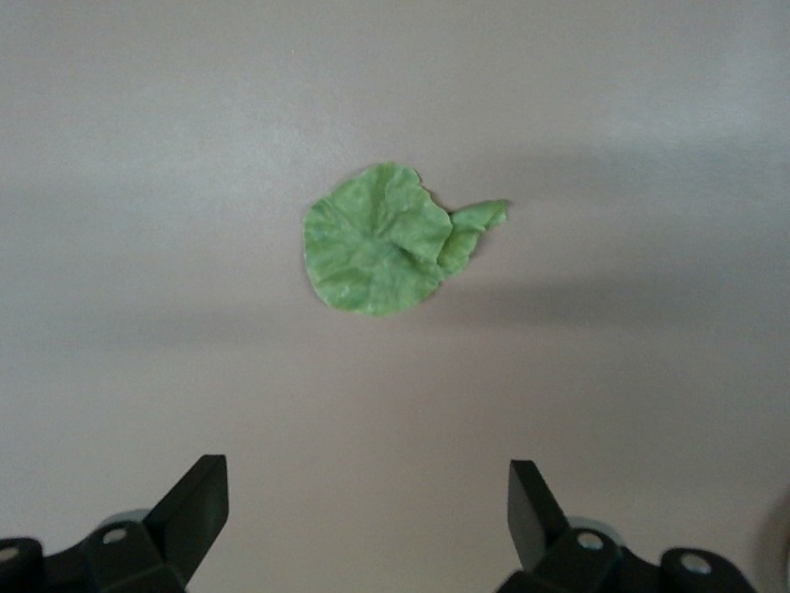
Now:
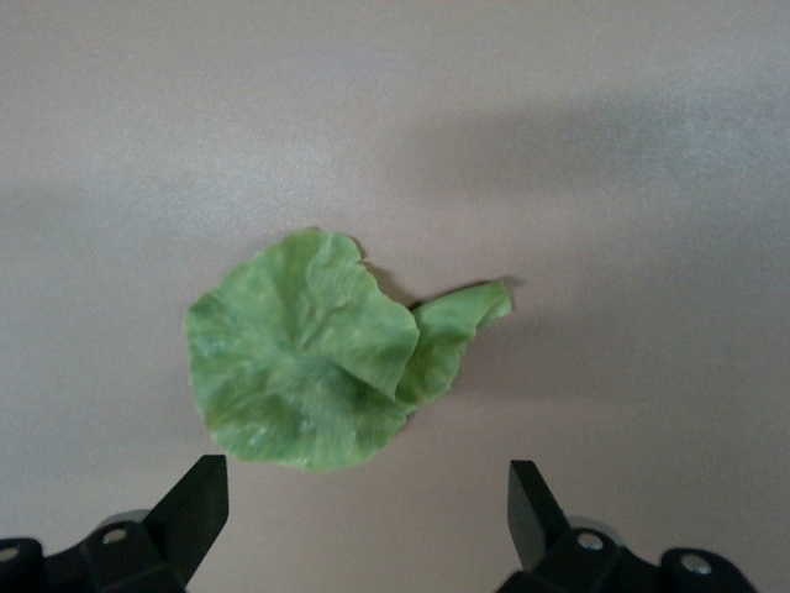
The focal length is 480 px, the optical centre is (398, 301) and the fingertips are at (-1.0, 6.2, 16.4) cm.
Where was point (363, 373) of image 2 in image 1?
[417, 248]
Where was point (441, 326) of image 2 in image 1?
[465, 225]
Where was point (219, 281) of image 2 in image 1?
[330, 191]
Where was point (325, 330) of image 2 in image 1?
[394, 224]
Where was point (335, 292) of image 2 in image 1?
[401, 202]
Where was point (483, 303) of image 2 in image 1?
[489, 211]
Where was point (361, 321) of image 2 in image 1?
[418, 218]
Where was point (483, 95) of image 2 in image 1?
[500, 91]
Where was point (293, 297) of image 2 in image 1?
[376, 203]
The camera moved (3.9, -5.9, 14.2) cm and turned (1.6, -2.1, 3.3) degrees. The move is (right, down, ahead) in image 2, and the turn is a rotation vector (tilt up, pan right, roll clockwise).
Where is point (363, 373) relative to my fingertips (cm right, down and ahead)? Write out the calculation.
Same point in image 1: (417, 248)
Lens distortion: small
Without the rotation = (417, 248) rotated by (-1.6, 2.1, -3.3) degrees = (432, 260)
Parallax in y = 260 - 373 = -113 px
Pixels from centre = 260 - 301 = -41 px
Depth = (focal length * move down - pixels from centre * move ahead) / parallax = (480 * (-5.9) - (-41) * 14.2) / (-113) = (-2832 - (-582.2)) / (-113) = -2249.8 / (-113) = 19.9 cm
Right of the camera = (x - centre x) * depth / focal length = (363 - 398) * 19.9 / 480 = -1.5 cm
Down from the camera = (y - centre y) * depth / focal length = (373 - 301) * 19.9 / 480 = 3.0 cm
Offset = (right, down, depth) - fingertips = (-1.5, 3.0, 19.9) - (-1.0, 6.2, 16.4) = (-0.5, -3.2, 3.5) cm
Would the fingertips close on that exact spot? no
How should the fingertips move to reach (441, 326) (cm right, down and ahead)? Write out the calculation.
Same point in image 1: (465, 225)
Lens distortion: small
Without the rotation = (465, 225) rotated by (-1.6, 2.1, -3.3) degrees = (479, 234)
Parallax in y = 234 - 326 = -92 px
Pixels from centre = 234 - 301 = -67 px
Depth = (focal length * move down - pixels from centre * move ahead) / parallax = (480 * (-5.9) - (-67) * 14.2) / (-92) = (-2832 - (-951.4)) / (-92) = -1880.6 / (-92) = 20.4 cm
Right of the camera = (x - centre x) * depth / focal length = (441 - 398) * 20.4 / 480 = 1.8 cm
Down from the camera = (y - centre y) * depth / focal length = (326 - 301) * 20.4 / 480 = 1.1 cm
Offset = (right, down, depth) - fingertips = (1.8, 1.1, 20.4) - (-1.0, 6.2, 16.4) = (2.8, -5.1, 4.0) cm
Would the fingertips close on that exact spot? no
